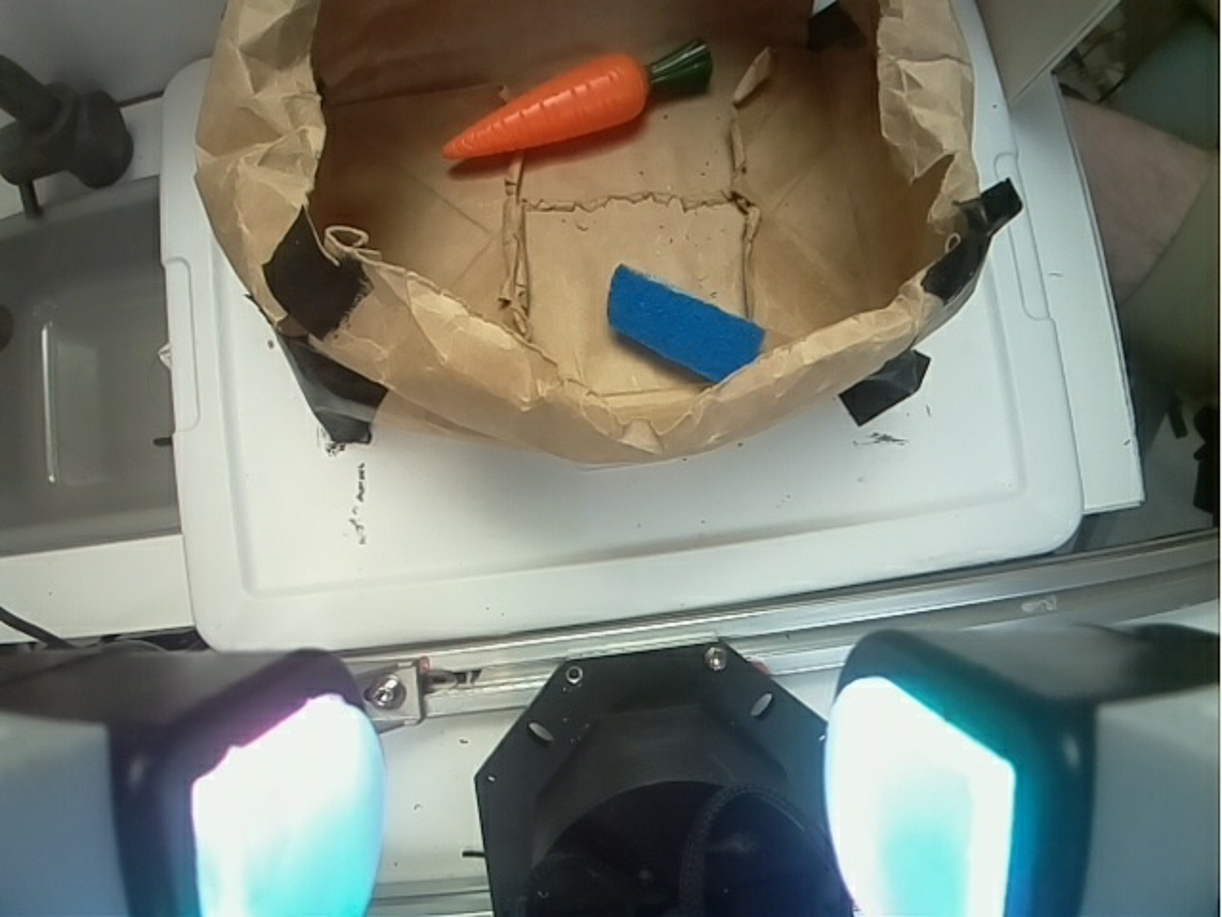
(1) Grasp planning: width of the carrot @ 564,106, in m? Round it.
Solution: Side to side, the width of the carrot @ 564,106 is about 0.03 m.
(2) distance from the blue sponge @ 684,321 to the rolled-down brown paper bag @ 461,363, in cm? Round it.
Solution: The real-world distance between the blue sponge @ 684,321 and the rolled-down brown paper bag @ 461,363 is approximately 13 cm.
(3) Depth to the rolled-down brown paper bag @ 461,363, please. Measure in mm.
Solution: The estimated depth of the rolled-down brown paper bag @ 461,363 from the camera is 166 mm.
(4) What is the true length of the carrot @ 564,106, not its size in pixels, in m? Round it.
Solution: The overall length of the carrot @ 564,106 works out to 0.13 m.
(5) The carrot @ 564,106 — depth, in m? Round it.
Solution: From the lens, the carrot @ 564,106 is about 0.28 m away.
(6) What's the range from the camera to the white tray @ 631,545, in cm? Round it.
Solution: In this image, the depth of the white tray @ 631,545 is roughly 28 cm.
